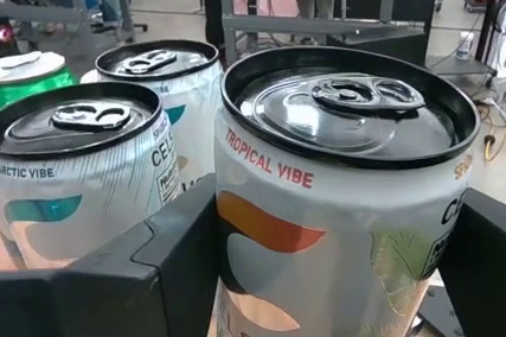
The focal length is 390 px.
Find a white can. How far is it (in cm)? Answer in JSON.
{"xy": [172, 65], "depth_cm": 17.3}
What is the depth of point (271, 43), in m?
3.081
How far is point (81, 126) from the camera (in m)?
0.123
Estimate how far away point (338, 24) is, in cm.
254.9
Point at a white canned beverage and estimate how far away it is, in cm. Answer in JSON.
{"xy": [347, 129], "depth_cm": 7.4}
